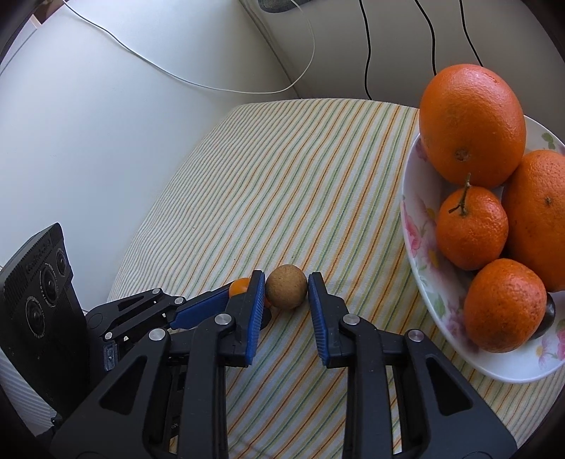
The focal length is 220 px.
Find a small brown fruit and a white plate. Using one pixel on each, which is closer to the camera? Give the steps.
Small brown fruit: pixel (285, 286), depth ~ 11.7 cm
White plate: pixel (442, 284), depth ~ 7.5 cm
Depths: 7.5 < 11.7
Closer: white plate
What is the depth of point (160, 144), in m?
0.278
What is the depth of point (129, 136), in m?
0.235
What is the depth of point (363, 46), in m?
0.230
